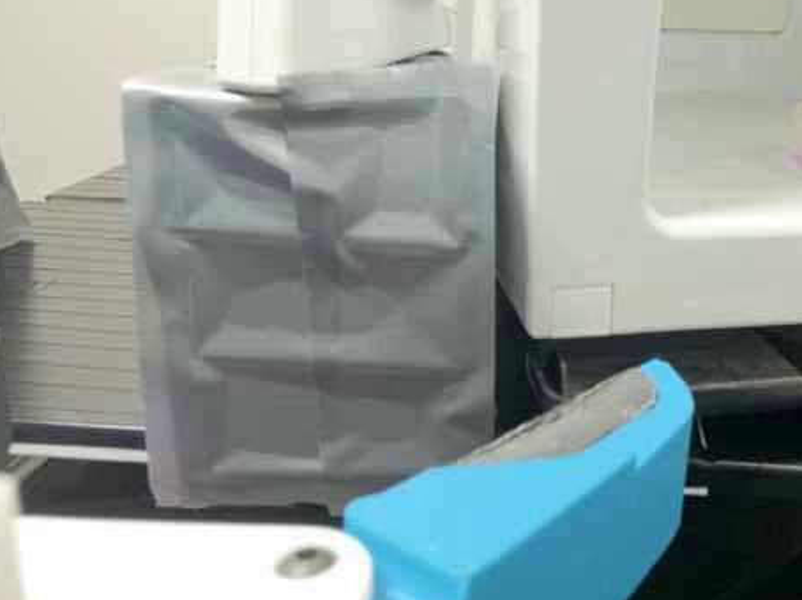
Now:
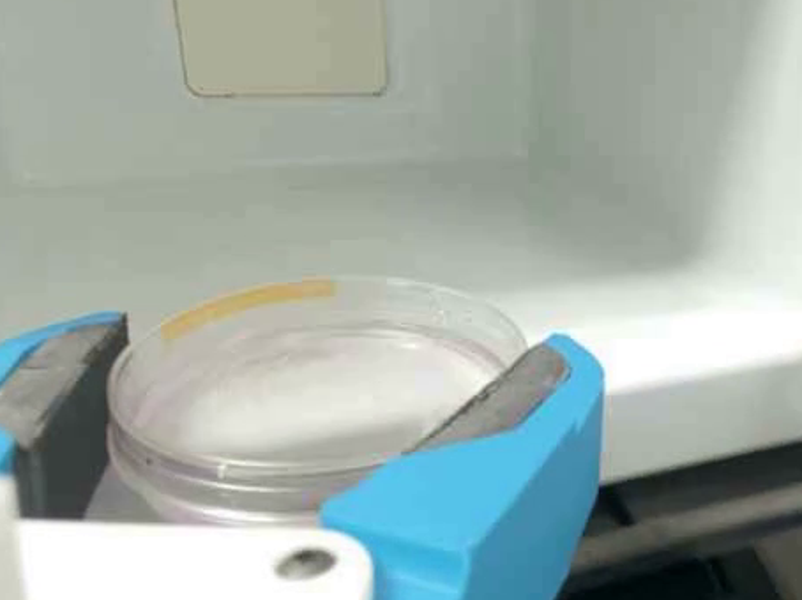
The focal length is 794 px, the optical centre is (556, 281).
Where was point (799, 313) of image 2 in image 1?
out of view
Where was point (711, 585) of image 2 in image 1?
out of view
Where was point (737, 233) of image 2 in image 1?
out of view
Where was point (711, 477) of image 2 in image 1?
out of view
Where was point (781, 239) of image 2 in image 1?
out of view
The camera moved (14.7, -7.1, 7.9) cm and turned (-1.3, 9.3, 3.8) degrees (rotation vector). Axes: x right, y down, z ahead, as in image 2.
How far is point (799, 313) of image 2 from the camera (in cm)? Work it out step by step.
Match in image 1: out of view, so can't triangulate
Depth by eye: about 26.2 cm
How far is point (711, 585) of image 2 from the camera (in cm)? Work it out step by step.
Match in image 1: out of view, so can't triangulate
Depth by eye: about 24.3 cm
